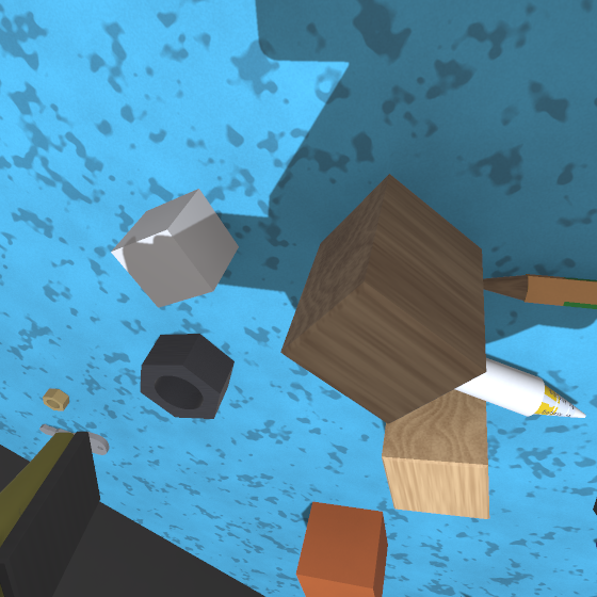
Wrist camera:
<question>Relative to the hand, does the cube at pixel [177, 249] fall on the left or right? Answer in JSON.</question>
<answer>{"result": "left"}</answer>
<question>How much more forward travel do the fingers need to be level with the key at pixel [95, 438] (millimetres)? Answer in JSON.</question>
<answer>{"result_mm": 184}</answer>
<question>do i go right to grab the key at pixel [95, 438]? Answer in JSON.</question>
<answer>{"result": false}</answer>
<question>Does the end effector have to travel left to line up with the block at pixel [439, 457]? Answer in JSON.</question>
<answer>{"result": false}</answer>
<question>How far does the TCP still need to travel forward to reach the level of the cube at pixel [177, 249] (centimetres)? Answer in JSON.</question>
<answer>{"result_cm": 8.0}</answer>
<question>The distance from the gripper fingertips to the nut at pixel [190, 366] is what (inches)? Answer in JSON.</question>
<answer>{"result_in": 5.3}</answer>
